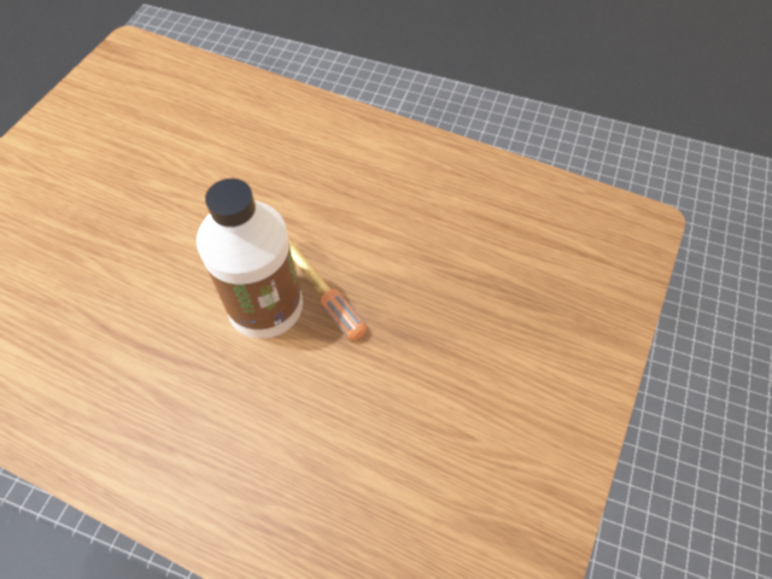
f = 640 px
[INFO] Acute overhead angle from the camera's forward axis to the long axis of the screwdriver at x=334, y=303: 36°
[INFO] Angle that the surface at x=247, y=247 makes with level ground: 58°
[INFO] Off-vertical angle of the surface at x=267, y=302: 0°
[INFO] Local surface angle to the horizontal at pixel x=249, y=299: 90°
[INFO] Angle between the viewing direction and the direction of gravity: 31°
